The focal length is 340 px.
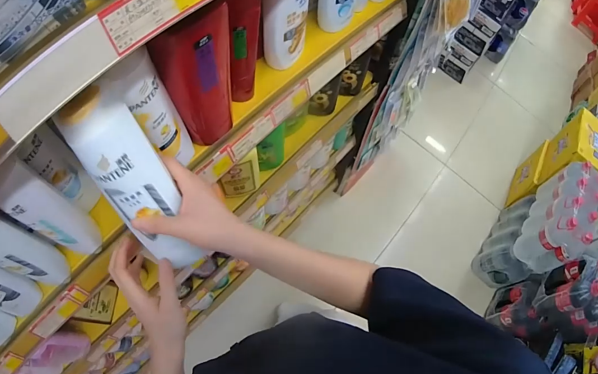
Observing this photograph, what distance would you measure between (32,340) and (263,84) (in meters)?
0.510

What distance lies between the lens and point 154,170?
28.8cm

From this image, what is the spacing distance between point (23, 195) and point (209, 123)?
240 millimetres

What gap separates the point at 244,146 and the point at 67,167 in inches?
9.60

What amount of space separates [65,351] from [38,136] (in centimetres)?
41.5

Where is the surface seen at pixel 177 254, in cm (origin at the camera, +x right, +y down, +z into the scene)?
(-12.6, 7.3, 34.2)

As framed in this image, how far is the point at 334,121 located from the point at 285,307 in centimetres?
84.6

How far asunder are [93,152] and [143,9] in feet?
0.392

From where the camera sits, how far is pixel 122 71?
24.0 cm

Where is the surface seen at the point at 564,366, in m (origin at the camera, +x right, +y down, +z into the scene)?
(0.977, 0.710, 0.857)

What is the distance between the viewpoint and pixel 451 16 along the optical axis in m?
0.574

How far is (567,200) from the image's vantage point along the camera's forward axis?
0.952 meters

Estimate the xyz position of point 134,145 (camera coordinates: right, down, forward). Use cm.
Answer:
(-13.8, -3.2, 26.2)

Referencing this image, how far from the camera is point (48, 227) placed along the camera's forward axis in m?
0.281

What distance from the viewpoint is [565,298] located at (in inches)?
34.45

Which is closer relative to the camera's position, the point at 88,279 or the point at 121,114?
the point at 121,114

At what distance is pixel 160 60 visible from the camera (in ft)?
0.900

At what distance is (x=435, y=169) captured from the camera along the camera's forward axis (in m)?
1.626

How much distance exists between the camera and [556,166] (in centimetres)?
114.9
